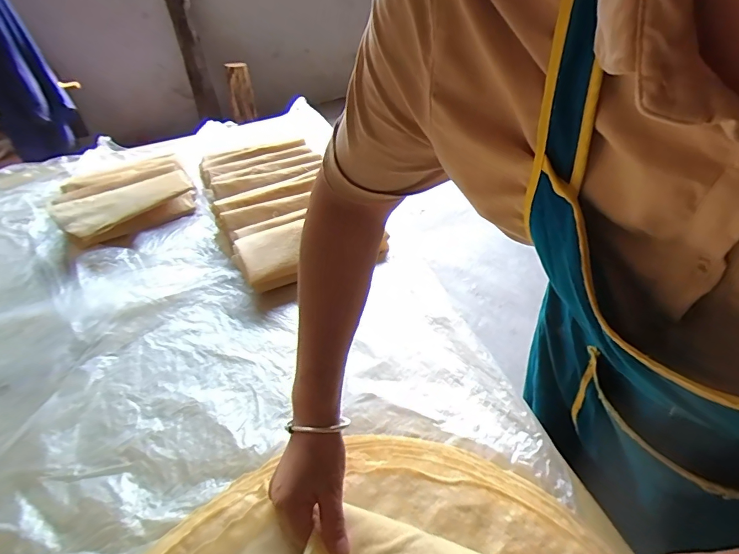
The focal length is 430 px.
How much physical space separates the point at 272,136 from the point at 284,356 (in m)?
0.925

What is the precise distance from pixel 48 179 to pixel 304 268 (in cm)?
117.2

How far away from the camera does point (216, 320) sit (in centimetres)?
71.7

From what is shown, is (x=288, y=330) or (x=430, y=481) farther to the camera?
(x=288, y=330)

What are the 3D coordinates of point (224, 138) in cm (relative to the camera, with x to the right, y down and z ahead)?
(-42.8, -40.9, 126.9)

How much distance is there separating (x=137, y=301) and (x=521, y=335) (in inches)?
48.92

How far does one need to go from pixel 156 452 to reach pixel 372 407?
0.276 metres

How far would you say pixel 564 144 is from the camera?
0.227m

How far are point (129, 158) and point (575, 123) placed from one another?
1294mm

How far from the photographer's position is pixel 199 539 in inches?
17.06

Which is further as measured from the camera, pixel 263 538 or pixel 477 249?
pixel 477 249

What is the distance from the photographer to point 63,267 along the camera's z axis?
835 mm

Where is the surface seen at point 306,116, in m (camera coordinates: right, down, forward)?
(-0.211, -0.534, 1.430)

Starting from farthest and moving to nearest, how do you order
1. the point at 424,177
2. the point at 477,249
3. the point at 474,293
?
1. the point at 477,249
2. the point at 474,293
3. the point at 424,177

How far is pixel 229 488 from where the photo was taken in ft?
1.606

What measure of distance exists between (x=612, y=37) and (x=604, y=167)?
2.77 inches

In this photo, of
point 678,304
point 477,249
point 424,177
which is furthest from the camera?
point 477,249

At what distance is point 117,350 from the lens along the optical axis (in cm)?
67.7

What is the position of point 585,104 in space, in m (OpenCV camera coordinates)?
(0.103, -0.082, 0.206)

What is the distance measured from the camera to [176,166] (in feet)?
3.499

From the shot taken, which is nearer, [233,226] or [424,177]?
[424,177]

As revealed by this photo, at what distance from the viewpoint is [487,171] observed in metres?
0.279

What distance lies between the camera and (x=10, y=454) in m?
0.541
